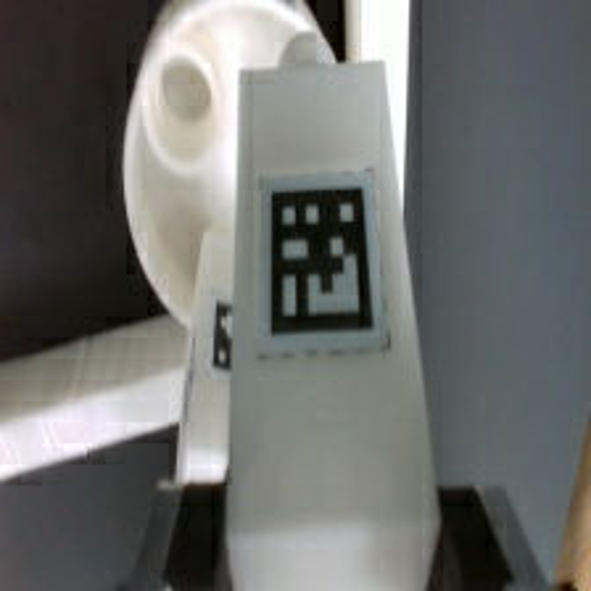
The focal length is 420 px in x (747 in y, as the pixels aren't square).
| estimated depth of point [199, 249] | 0.21 m. |
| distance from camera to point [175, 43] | 0.18 m. |
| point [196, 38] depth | 0.18 m. |
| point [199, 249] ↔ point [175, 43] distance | 0.06 m. |
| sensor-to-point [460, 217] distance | 0.25 m. |
